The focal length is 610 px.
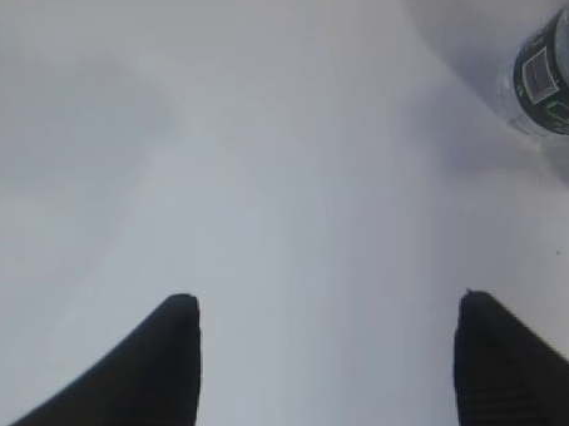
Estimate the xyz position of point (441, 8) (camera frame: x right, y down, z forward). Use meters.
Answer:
(0.088, -0.115, 0.336)

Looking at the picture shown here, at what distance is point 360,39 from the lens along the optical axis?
336mm

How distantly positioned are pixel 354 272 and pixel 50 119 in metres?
0.182

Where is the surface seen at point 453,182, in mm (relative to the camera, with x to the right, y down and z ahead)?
(92, -17, 331)

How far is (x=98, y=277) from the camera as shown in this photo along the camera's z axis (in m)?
0.333

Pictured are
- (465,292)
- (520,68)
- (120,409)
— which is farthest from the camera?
(465,292)

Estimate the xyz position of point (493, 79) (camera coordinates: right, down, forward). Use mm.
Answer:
(116, -74, 334)

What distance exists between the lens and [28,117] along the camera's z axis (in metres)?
0.338

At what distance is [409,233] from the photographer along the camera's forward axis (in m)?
0.330

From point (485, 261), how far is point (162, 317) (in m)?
0.256

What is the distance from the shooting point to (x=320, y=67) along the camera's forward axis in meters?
0.336

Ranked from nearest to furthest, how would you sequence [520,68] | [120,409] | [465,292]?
[120,409], [520,68], [465,292]

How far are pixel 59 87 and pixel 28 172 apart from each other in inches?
1.91

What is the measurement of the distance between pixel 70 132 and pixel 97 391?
0.275 m

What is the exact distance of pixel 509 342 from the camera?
96 mm

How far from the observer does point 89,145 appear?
0.337 metres

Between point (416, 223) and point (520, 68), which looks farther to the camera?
point (416, 223)

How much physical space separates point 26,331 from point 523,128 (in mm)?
281

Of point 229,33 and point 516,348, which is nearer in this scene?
point 516,348

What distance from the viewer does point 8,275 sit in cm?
33.4

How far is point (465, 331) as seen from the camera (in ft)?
0.364

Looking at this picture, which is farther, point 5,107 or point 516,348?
point 5,107

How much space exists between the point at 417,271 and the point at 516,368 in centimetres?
24.3
